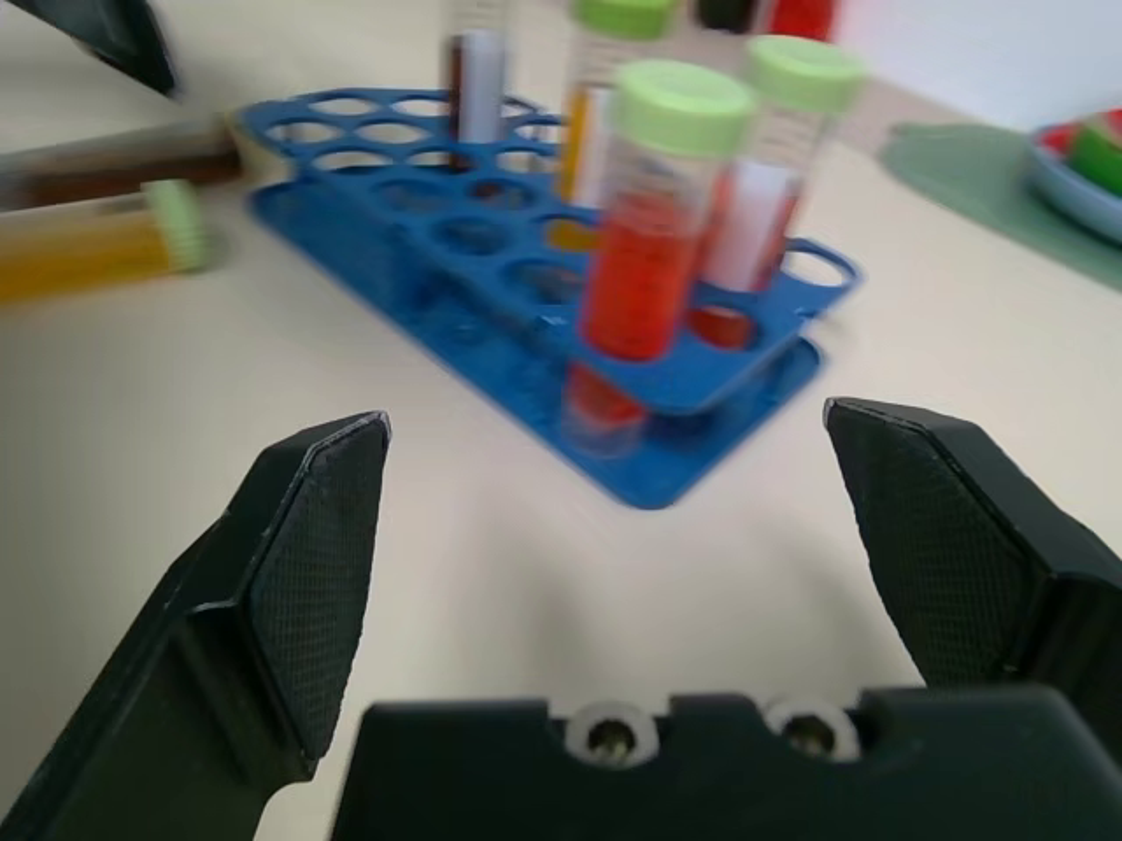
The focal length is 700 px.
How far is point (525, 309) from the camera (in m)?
0.211
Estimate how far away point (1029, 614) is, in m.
0.062
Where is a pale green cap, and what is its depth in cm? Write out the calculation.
Location: (172, 202)
Opposite edges: (165, 181), (195, 269)
Size in pixels = √((195 - 165)² + (269 - 181)²) = 93 px
Actual size ≈ 3.3 cm
Depth = focal length · actual size / size in pixels = 700 · 3.3 / 93 = 24.8 cm
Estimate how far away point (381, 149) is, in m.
0.278
